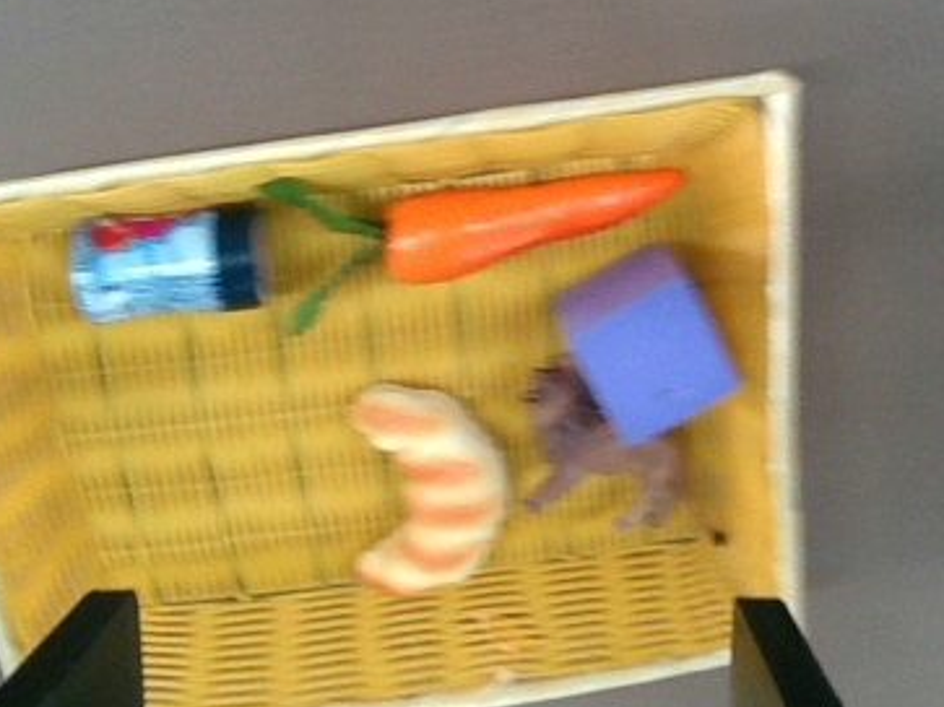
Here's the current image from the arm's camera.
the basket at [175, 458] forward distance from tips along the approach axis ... 347 mm.
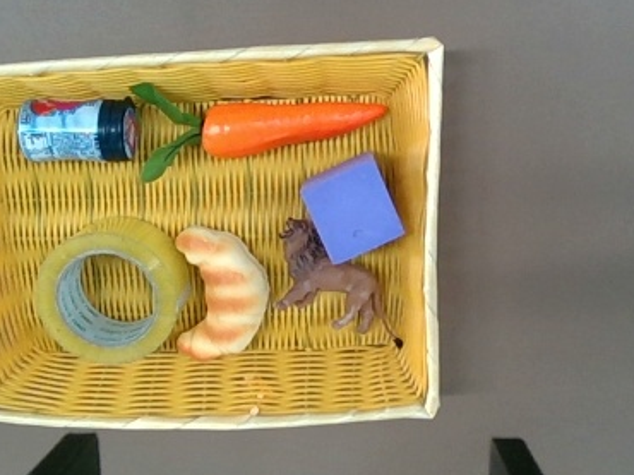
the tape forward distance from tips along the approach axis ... 372 mm.
